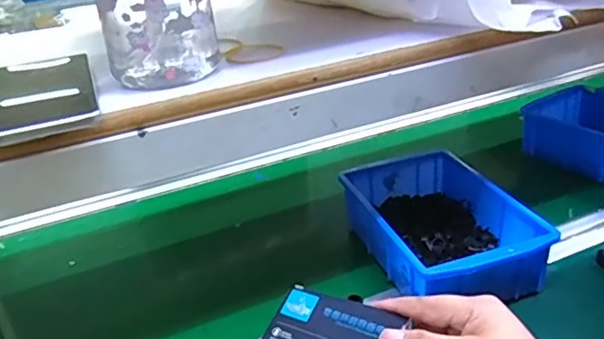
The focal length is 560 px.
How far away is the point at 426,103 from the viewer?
45.9 cm

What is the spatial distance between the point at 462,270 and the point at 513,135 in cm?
37.4

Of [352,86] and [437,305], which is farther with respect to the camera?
[352,86]

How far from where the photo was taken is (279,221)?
909 mm

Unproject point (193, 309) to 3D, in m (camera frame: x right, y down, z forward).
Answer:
(-0.175, 0.226, 0.907)

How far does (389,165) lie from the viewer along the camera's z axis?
640 millimetres

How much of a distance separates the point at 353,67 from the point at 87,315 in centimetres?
62.5

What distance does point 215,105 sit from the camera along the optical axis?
391 millimetres

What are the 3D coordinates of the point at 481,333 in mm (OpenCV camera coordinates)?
(112, 102, 351)

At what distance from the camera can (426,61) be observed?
0.446 meters

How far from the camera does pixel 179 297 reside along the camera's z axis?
2.947 ft

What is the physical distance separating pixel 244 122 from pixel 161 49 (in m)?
0.075

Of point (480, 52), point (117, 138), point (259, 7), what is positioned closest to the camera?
point (117, 138)

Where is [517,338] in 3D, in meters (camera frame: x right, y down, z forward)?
(0.134, 0.105, 0.349)

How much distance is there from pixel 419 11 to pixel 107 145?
266 mm

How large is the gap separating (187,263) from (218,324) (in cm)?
39.9

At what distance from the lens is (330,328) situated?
40.3cm

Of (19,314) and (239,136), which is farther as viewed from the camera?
(19,314)

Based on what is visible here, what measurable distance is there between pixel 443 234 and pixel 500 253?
0.407 ft

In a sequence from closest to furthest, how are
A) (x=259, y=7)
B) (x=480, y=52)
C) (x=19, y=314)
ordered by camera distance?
(x=480, y=52)
(x=259, y=7)
(x=19, y=314)

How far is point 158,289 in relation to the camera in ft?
2.903

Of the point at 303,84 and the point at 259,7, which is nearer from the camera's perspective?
the point at 303,84

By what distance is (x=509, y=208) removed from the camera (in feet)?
1.777
